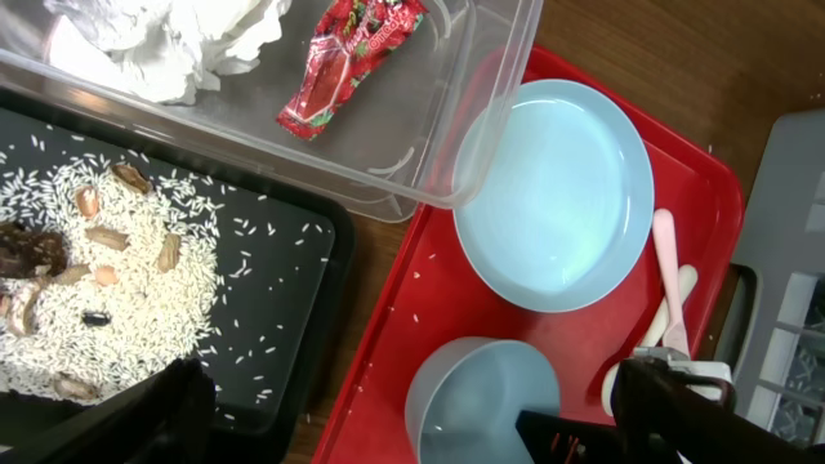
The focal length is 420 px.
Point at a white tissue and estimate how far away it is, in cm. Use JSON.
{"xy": [204, 39], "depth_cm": 25.2}
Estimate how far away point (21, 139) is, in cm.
25.2
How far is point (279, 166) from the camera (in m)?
0.29
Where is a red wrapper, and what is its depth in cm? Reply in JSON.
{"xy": [365, 26], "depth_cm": 29.0}
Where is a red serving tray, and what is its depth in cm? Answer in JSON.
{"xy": [440, 307], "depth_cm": 32.8}
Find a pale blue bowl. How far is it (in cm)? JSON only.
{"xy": [554, 223], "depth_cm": 35.1}
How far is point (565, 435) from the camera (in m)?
0.29
